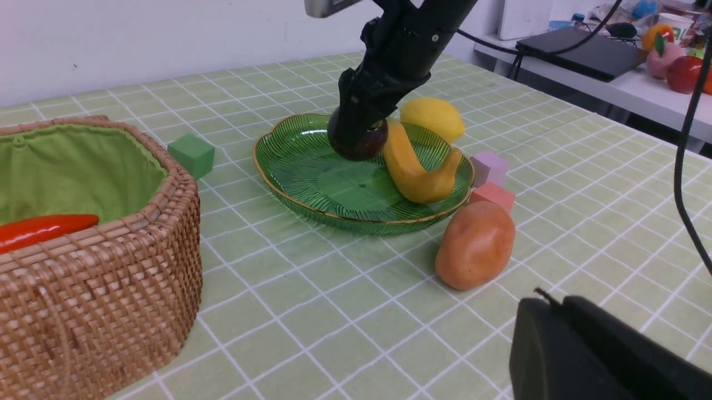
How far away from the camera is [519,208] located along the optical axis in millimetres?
602

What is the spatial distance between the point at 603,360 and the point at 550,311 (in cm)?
1.6

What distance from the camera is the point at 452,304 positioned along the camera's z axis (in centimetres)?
43.0

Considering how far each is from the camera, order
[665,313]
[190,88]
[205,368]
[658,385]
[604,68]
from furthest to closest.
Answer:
[604,68] → [190,88] → [665,313] → [205,368] → [658,385]

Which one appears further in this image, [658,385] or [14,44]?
[14,44]

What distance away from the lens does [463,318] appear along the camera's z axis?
1.370ft

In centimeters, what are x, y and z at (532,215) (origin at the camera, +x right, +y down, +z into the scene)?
(20.4, 1.1, 59.2)

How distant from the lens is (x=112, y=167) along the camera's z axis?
15.43 inches

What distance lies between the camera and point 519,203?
2.008 feet

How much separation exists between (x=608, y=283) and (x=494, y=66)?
0.91 metres

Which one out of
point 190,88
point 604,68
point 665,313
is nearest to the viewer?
point 665,313

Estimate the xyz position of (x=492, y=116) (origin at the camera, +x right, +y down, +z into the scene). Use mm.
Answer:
(225, -152, 849)

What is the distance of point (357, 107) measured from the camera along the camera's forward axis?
0.47 metres

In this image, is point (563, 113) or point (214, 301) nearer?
point (214, 301)

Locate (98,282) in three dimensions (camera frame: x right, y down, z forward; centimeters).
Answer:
(-14.3, 4.2, 27.6)

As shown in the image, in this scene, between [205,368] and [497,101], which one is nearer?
[205,368]

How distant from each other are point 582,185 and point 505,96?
1.082ft

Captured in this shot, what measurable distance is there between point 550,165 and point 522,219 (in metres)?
0.17

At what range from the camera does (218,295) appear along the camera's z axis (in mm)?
399

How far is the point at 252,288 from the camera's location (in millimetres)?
410

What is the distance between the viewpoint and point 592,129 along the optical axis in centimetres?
87.0

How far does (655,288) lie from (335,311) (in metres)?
0.33

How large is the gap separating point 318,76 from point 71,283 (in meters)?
0.66
